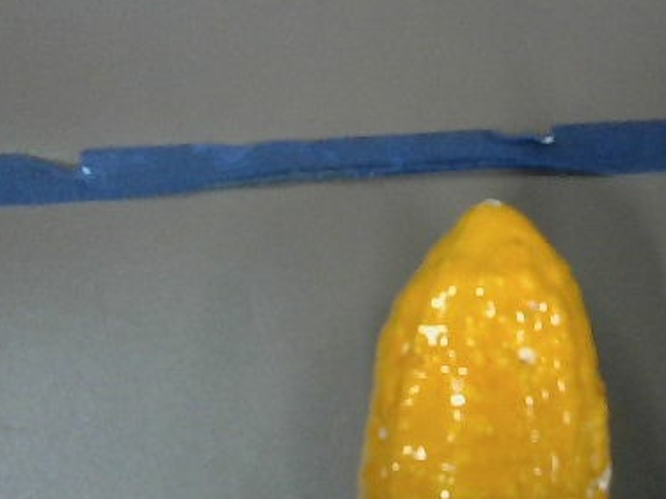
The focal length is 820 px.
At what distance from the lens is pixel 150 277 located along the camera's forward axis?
0.525 ft

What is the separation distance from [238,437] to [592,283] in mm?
74

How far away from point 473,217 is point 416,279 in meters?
0.014

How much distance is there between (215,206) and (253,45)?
0.101 feet

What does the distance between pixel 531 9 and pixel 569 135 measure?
2.4 cm

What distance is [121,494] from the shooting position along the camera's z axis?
0.534 feet

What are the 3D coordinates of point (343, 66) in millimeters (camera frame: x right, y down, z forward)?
(2, -34, 154)

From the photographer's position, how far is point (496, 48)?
151mm

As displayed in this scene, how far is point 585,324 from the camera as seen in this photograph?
0.424 feet

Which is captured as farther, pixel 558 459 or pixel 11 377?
pixel 11 377

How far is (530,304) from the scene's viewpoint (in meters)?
0.126

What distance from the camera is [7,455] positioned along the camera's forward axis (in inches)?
6.47

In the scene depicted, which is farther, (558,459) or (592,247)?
(592,247)

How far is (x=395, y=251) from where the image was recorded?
0.155m

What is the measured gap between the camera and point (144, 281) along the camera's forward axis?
160mm

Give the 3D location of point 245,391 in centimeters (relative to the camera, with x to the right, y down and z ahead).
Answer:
(-1.7, 2.7, 15.9)

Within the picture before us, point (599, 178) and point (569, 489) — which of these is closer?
point (569, 489)

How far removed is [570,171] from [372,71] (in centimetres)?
4.2

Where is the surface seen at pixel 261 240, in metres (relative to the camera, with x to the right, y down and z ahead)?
(-0.013, -0.002, 0.158)

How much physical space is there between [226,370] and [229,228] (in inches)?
1.07

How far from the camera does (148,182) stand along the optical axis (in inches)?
6.25
